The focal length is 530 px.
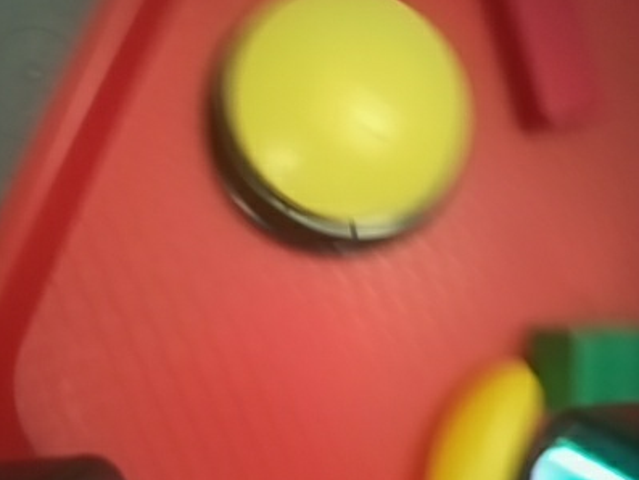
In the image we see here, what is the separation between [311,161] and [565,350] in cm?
10.6

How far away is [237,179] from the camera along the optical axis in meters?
0.172

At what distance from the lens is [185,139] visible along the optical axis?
0.180m

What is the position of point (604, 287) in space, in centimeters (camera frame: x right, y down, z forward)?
(11.2, 1.8, 20.0)

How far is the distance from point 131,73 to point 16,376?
102 mm

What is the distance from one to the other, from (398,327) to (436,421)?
37mm

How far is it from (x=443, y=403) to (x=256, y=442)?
0.223 ft

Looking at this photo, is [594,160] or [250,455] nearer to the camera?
[250,455]

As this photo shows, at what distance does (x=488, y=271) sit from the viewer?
0.193 meters

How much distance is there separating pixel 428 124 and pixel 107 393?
131 millimetres

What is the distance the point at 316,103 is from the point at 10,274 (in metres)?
0.101

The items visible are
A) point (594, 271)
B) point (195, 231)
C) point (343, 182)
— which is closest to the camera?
point (343, 182)

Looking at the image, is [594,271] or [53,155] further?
[594,271]

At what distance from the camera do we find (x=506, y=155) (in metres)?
0.198

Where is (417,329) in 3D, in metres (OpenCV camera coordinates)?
(0.035, 0.031, 0.187)

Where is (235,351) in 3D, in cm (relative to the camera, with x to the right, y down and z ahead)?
(-2.8, 3.7, 17.6)

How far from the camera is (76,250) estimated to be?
171 millimetres

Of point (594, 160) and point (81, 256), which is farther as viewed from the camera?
point (594, 160)

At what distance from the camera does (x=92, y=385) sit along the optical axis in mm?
167

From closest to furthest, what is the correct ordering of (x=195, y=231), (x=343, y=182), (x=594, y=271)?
1. (x=343, y=182)
2. (x=195, y=231)
3. (x=594, y=271)

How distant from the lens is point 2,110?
17.2cm

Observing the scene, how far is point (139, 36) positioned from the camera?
0.172 meters

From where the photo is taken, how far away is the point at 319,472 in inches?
6.94
